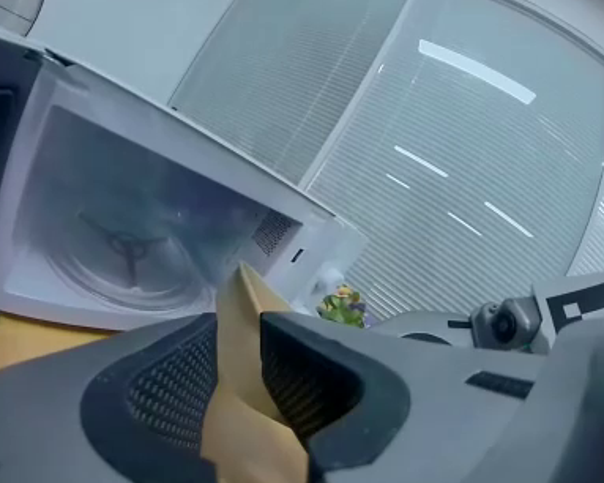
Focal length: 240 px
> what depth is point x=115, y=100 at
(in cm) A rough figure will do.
That's 10 cm.
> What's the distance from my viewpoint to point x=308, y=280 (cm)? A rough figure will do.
Roughly 34 cm.
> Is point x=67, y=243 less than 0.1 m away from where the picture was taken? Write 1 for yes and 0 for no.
0
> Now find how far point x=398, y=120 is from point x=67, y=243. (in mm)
I get 1079 mm.
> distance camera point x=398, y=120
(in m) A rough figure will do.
0.89 m or so.
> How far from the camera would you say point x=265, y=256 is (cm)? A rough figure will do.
That's 32 cm.
